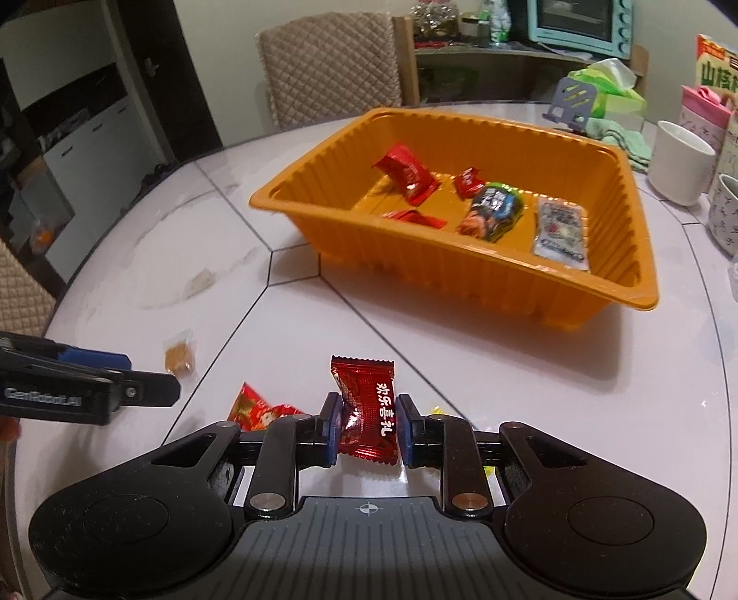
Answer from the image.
How far is the spot at column 158, row 109 from where the picture was taken?
A) 216.9 cm
B) 122.6 cm
C) 383.5 cm

A) 216.9 cm

How far is the spot at column 275, row 587 from where the picture was taken?
A) 3.7 cm
B) 2.3 cm

A) 3.7 cm

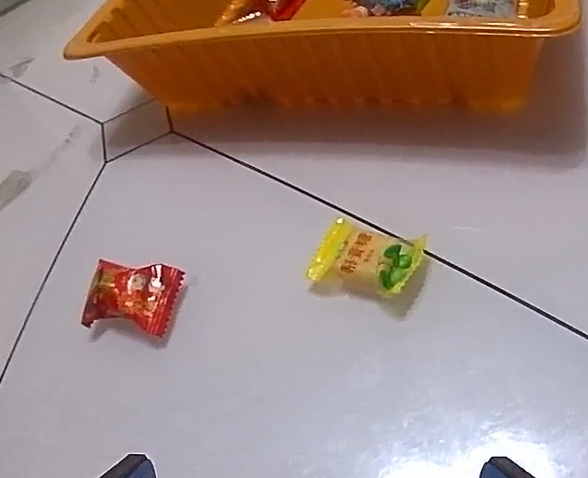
How far is the spot at column 369, row 404 from where the picture was taken?
A) 34.4 cm
B) 23.1 cm
C) 15.5 cm

B) 23.1 cm

How far is the spot at column 360, row 56 from where the picture was taken?
A) 16.2 cm
B) 57.1 cm
C) 30.4 cm

C) 30.4 cm

